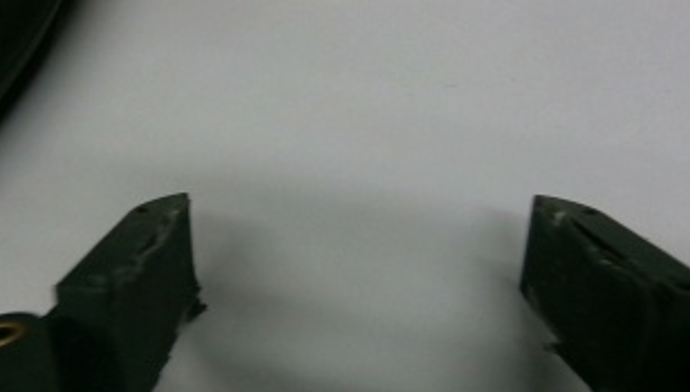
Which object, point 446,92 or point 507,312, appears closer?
point 507,312

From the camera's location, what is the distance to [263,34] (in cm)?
14.2

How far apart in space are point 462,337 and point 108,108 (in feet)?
0.344

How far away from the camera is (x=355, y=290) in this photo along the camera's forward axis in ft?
0.346

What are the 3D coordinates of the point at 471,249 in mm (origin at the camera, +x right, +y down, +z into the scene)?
(28, 12, 111)

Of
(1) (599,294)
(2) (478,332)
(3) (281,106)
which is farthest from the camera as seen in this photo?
(3) (281,106)

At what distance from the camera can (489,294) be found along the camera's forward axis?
4.19 inches

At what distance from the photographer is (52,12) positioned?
0.415ft

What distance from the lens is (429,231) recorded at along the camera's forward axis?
0.371ft

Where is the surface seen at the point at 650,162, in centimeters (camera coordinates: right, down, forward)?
(7.6, -0.8, 12.5)

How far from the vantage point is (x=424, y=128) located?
5.03 inches

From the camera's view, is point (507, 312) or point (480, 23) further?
point (480, 23)

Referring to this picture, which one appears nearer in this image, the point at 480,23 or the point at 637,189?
the point at 637,189

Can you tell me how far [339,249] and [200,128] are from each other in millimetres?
49

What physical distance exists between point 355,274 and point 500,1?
101 millimetres

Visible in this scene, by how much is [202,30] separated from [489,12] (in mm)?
87

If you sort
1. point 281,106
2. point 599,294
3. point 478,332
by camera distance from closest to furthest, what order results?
point 599,294
point 478,332
point 281,106

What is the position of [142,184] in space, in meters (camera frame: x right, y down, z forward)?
(-0.049, -0.003, 0.116)

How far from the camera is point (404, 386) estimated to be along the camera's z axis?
3.79 inches

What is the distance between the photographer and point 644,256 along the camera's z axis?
0.071 m

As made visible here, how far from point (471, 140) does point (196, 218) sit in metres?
0.071

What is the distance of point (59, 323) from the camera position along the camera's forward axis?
0.198 ft

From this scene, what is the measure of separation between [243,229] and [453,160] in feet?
0.179
